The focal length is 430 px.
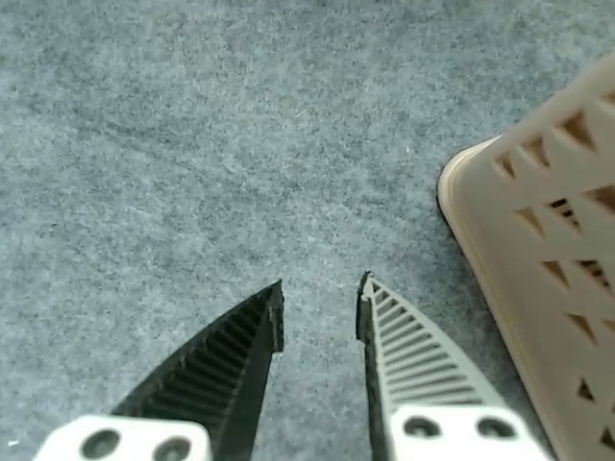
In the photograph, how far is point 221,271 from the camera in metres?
0.163

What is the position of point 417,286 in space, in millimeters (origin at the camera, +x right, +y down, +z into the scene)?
(42, 21, 163)

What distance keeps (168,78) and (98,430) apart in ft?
0.447

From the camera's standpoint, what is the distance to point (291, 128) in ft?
0.555

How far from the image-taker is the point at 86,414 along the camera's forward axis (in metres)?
0.157

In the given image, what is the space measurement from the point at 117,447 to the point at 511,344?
135 mm

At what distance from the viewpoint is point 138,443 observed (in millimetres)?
71

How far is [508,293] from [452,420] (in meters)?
0.088

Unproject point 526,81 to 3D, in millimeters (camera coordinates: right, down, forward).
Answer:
(87, -59, 172)

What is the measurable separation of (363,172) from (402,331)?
8.1cm

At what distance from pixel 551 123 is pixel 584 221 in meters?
0.023

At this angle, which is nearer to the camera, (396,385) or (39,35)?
(396,385)

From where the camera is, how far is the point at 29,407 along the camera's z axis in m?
0.158

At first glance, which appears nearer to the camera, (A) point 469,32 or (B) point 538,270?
(B) point 538,270

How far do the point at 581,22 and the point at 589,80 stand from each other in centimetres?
12.3

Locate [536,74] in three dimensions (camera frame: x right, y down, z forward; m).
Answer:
(0.091, -0.062, 0.172)

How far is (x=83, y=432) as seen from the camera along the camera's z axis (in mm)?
73

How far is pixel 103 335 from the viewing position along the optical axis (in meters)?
0.161

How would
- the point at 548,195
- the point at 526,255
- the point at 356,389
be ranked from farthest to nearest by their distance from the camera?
1. the point at 356,389
2. the point at 526,255
3. the point at 548,195

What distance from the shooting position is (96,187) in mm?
166

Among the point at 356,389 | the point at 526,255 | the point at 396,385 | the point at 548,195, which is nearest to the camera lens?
the point at 396,385

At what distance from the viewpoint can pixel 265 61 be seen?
0.172m

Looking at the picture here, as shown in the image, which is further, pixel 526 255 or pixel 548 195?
pixel 526 255
